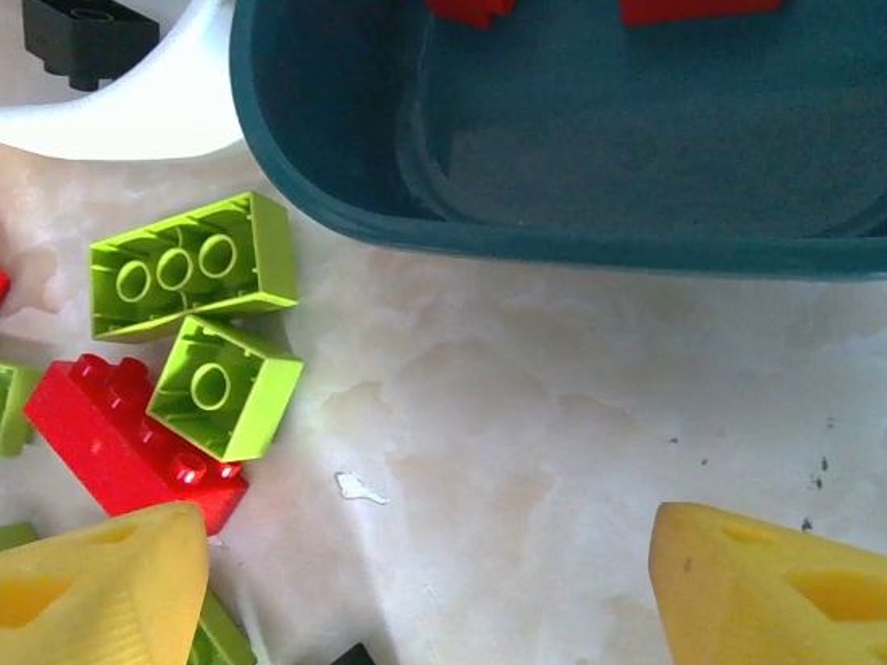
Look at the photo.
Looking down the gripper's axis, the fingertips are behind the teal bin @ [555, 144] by 11 centimeters.
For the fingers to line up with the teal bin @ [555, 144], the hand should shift 4 centimeters right.
